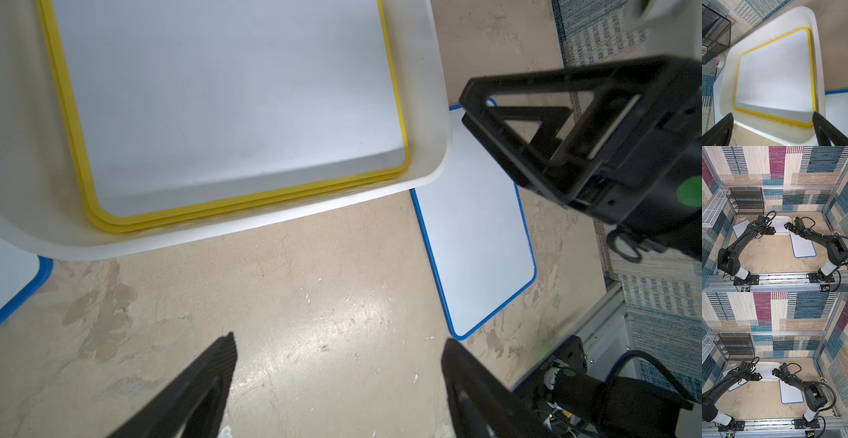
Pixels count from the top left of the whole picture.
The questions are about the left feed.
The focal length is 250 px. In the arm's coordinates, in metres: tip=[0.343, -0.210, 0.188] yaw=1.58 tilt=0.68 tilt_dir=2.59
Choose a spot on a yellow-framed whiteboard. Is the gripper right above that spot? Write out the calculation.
Yellow-framed whiteboard: pixel (228, 95)
Spot straight below the gripper: (274, 281)
Gap right in the picture: about -0.047 m
Gap up in the picture: about 0.168 m
Picture right, in the arm's axes = (cos(yaw), sin(yaw)) = (cos(1.58), sin(1.58)) = (-0.009, 1.000)
Picture up, in the arm's axes = (-sin(yaw), cos(yaw)) = (-1.000, -0.009)
Move = gap right * picture right + gap up * picture up = -0.047 * (-0.009, 1.000) + 0.168 * (-1.000, -0.009) = (-0.168, -0.049) m
Target = tip + move = (0.343, -0.210) + (-0.168, -0.049) = (0.175, -0.259) m
Distance to move = sqrt((-0.168)^2 + (-0.049)^2) = 0.175 m
Lined up (within 0.02 m)? 0.175 >= 0.02, so no
